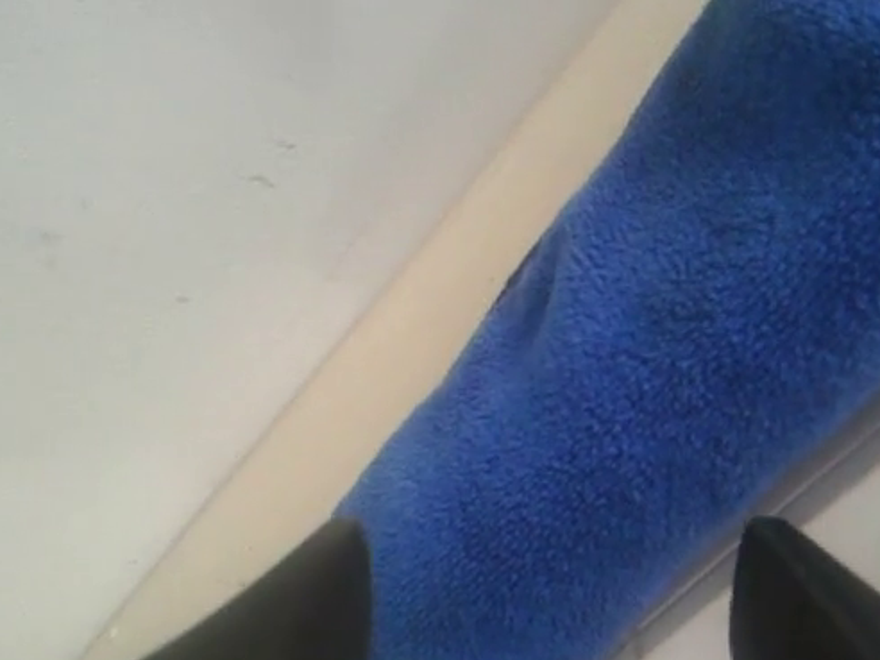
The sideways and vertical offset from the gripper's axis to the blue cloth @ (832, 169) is 3 cm right and 6 cm up.
